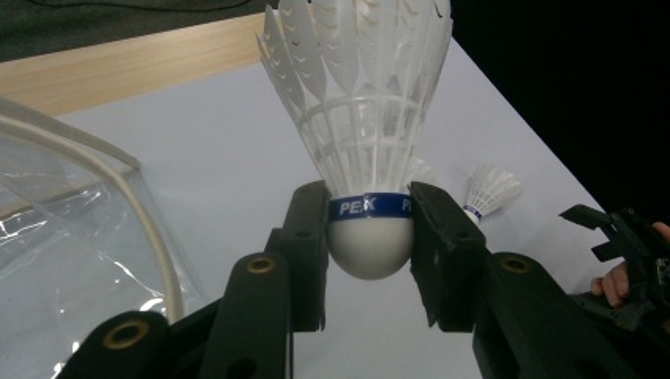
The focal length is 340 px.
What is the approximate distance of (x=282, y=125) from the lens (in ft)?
1.349

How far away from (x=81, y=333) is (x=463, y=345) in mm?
356

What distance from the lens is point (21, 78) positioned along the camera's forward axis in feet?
1.204

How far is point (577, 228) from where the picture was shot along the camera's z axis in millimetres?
477

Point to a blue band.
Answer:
[368,207]

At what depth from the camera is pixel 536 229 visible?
45.4 cm

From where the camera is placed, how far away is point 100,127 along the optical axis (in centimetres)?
34.8

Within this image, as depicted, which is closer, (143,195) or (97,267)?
(97,267)

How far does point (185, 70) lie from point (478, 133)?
41.1cm

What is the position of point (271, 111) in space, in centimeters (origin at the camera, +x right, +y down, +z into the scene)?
(-7.6, -9.4, 41.5)

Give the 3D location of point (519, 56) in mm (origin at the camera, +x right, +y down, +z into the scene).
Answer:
(423, -303, 775)

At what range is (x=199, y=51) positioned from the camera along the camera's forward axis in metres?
0.450

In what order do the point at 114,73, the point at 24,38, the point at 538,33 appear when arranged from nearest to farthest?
the point at 114,73 < the point at 538,33 < the point at 24,38

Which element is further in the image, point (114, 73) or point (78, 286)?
point (114, 73)

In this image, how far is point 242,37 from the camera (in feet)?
1.581

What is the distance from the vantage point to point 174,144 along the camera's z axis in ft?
1.189

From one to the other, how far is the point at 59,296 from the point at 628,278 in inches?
20.64

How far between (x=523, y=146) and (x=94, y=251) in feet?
1.834
